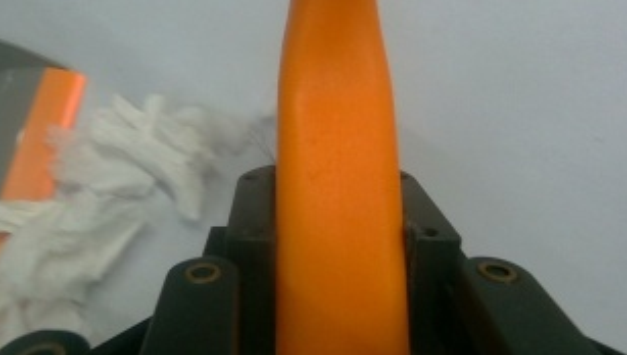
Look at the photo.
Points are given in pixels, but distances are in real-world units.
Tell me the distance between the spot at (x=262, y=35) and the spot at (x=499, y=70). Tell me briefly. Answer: ~10.9 cm
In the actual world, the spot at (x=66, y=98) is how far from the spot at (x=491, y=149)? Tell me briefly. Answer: ~18.2 cm
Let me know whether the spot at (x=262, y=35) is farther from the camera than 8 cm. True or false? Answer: True
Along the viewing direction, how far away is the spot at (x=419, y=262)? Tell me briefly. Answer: Maybe 7.8 cm.
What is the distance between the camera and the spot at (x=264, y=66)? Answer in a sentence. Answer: It's about 20.0 cm away.
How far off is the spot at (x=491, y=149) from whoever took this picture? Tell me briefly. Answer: Close to 18.7 cm.
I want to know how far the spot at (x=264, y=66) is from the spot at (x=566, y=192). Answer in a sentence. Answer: That's roughly 13.5 cm.
